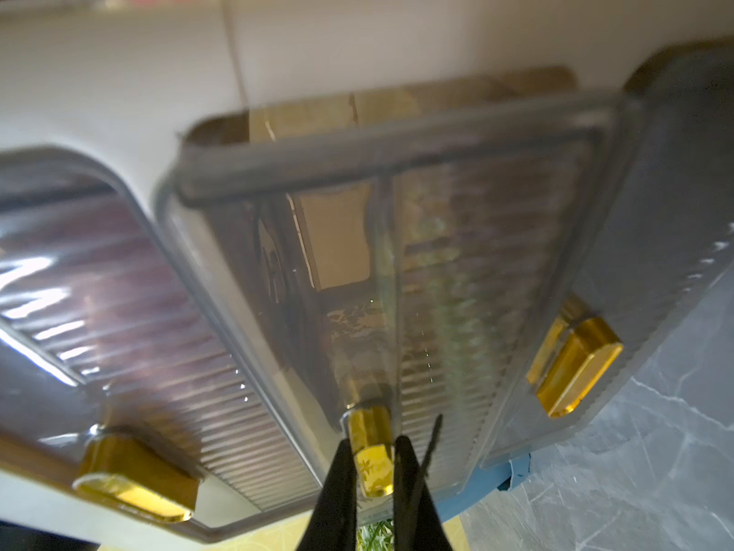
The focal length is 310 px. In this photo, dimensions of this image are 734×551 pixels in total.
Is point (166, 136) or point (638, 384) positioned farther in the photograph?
point (638, 384)

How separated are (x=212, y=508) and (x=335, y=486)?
0.102 meters

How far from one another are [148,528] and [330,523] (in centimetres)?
12.2

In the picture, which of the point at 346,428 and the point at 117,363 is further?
the point at 346,428

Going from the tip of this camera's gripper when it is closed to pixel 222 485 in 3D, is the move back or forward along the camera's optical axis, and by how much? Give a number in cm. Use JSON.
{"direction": "forward", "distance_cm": 2.8}

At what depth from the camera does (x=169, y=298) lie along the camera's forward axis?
0.057 meters

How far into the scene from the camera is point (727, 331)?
11.2cm

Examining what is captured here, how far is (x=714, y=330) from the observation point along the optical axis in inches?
4.58

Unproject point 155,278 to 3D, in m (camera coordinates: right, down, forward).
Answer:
(-0.037, 0.001, 0.054)

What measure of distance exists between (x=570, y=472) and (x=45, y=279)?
0.287 metres

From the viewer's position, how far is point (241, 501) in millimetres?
138

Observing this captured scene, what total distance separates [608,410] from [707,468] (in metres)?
0.045

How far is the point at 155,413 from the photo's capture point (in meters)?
0.081

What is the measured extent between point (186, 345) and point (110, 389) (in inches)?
0.86

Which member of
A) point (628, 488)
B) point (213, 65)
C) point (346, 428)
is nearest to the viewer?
point (213, 65)

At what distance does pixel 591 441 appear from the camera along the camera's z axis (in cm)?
19.2

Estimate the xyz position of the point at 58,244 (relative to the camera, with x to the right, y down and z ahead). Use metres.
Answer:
(-0.047, -0.004, 0.047)

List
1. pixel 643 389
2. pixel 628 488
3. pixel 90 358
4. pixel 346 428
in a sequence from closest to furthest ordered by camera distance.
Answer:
pixel 90 358
pixel 346 428
pixel 643 389
pixel 628 488

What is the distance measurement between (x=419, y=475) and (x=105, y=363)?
74 mm

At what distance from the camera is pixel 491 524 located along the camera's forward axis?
39.5 centimetres

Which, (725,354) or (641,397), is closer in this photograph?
(725,354)

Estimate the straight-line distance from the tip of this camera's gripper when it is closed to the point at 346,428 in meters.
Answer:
0.012

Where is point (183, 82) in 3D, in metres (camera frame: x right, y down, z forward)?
(-0.024, -0.024, 0.041)

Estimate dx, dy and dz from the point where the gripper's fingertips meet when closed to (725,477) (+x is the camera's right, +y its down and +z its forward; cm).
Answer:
(14.3, 2.5, 2.8)

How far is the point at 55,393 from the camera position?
6.7 cm

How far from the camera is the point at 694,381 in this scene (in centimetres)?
12.7

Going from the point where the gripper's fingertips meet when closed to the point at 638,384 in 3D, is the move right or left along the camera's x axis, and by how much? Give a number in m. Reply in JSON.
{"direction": "right", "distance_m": 0.132}
